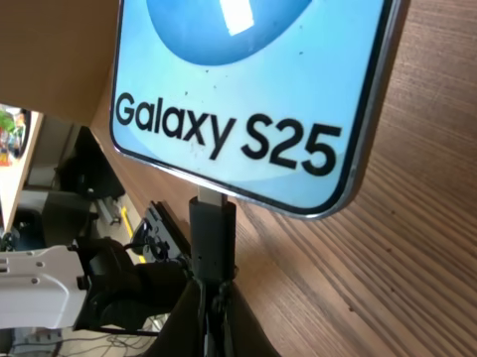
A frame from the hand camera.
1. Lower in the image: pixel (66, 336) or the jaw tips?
pixel (66, 336)
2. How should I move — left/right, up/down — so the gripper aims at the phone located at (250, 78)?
right: 1 cm, up: 6 cm
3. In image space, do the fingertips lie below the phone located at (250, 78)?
yes
